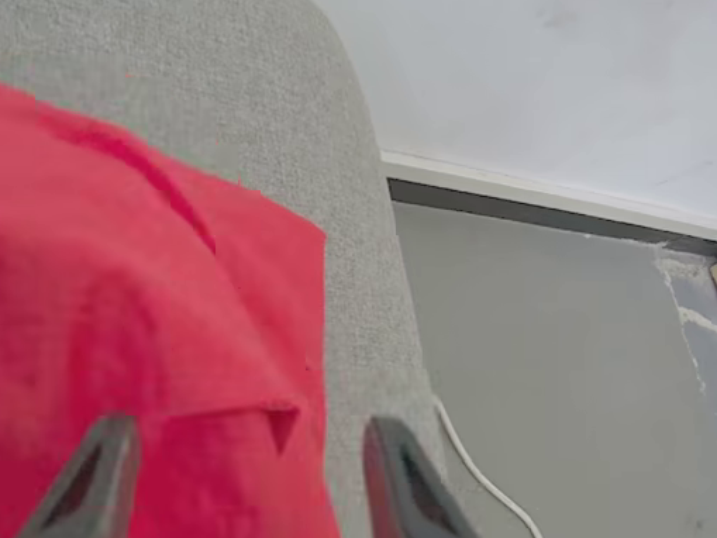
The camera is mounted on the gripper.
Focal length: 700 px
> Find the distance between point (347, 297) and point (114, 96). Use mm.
Approx. 123 millimeters
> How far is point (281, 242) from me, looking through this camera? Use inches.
Approx. 10.5 inches
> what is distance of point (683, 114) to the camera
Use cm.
Approx. 81.7 centimeters
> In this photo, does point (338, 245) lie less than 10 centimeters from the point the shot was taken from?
No
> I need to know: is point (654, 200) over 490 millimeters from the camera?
Yes
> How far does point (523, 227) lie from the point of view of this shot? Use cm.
Approx. 97.7 centimeters
